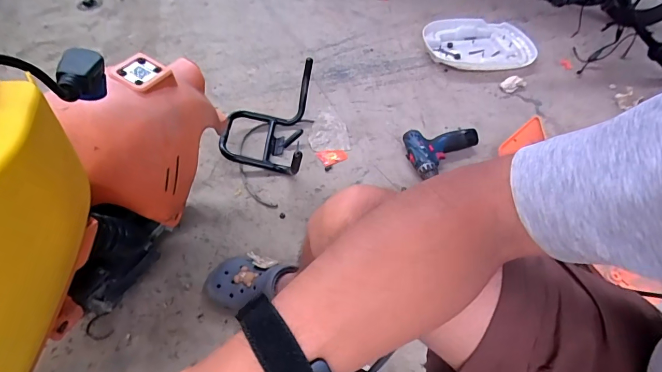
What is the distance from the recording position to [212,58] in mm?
1204

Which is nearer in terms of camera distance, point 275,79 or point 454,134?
point 454,134

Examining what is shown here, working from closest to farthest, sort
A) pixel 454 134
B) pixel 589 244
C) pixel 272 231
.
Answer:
pixel 589 244
pixel 272 231
pixel 454 134

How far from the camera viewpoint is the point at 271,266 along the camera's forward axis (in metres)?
0.675

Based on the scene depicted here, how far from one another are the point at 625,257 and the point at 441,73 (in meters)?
1.119

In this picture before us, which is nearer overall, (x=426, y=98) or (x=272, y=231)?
(x=272, y=231)

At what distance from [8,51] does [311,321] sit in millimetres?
1558

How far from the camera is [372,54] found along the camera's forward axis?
4.164 ft

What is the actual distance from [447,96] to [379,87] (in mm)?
212

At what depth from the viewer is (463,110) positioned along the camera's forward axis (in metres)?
1.100

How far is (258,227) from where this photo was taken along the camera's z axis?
0.806 metres

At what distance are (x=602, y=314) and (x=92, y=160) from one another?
0.513 m

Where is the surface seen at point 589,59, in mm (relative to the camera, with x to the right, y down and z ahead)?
(881, -429, 1258)

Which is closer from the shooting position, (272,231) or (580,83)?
(272,231)

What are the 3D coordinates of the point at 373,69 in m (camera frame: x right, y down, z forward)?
(0.140, -0.383, 1.212)

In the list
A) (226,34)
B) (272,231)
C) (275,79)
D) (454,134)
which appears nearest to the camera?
(272,231)

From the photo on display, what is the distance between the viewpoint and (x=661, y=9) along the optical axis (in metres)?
1.401

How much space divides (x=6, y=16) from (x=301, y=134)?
47.67 inches

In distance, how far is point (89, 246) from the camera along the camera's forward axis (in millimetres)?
355

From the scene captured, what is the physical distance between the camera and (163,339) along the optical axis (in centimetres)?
65.5

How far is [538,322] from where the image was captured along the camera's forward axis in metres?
0.275

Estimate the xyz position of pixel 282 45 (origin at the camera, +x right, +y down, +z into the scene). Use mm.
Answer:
(-158, -457, 1206)

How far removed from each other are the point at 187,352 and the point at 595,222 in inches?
25.48
